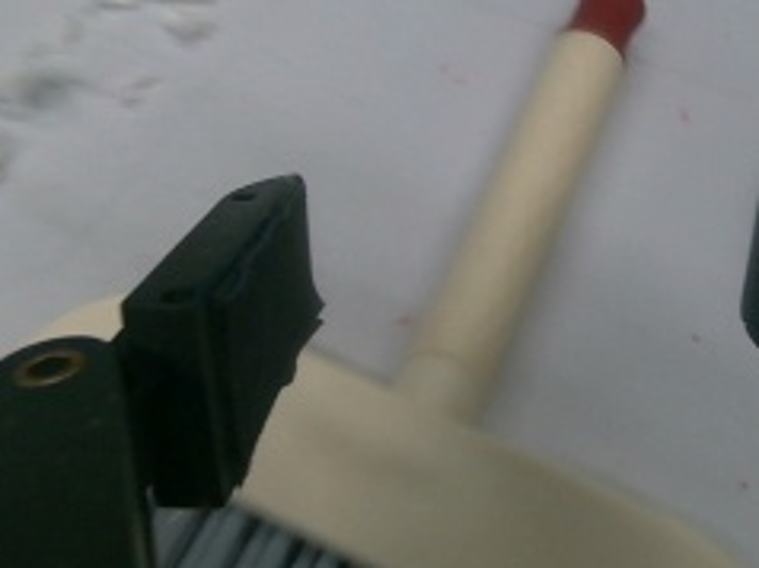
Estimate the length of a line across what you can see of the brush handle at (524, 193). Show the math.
Real size ≈ 2.1 cm
Edge pixels: (492, 180), (563, 210)
Size in pixels = √((563 − 492)² + (210 − 180)²) = 77 px
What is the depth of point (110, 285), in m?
0.170
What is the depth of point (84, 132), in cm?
19.2
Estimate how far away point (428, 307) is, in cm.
17.4
